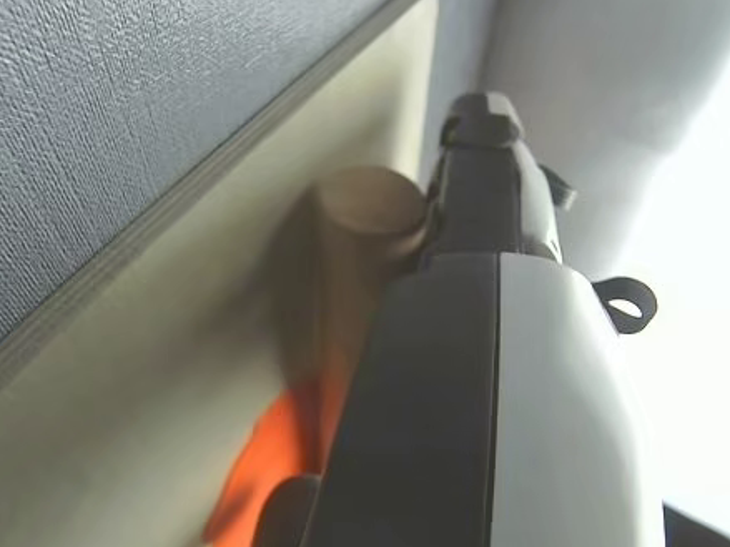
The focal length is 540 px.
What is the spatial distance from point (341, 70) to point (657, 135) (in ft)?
0.603

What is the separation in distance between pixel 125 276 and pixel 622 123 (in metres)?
0.235

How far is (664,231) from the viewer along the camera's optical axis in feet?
0.943

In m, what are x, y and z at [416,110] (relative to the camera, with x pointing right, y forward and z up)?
(0.017, 0.181, 0.054)

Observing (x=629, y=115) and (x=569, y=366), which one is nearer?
(x=569, y=366)

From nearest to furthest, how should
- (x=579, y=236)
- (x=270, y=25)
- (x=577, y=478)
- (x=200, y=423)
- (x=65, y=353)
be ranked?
(x=577, y=478) → (x=65, y=353) → (x=270, y=25) → (x=200, y=423) → (x=579, y=236)

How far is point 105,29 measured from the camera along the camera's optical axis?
0.076 m

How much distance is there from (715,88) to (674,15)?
37 millimetres

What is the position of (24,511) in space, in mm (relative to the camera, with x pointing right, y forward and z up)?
(-56, 88, -39)

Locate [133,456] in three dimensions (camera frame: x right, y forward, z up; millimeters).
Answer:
(-47, 111, -38)

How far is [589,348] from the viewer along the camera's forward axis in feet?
0.220

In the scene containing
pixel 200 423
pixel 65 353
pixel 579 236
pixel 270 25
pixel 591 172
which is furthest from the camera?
pixel 579 236

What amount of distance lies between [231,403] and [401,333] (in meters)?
0.087

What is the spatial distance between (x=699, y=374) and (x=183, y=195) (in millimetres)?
376

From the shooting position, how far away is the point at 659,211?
277 mm

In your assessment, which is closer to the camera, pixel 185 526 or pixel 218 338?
pixel 218 338

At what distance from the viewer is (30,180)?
75 mm

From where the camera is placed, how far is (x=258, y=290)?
0.433 feet

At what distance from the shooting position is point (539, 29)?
0.235 m

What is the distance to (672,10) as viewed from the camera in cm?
20.7

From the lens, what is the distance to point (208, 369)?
0.412ft

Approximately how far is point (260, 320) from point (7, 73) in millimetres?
82

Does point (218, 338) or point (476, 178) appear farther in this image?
point (218, 338)
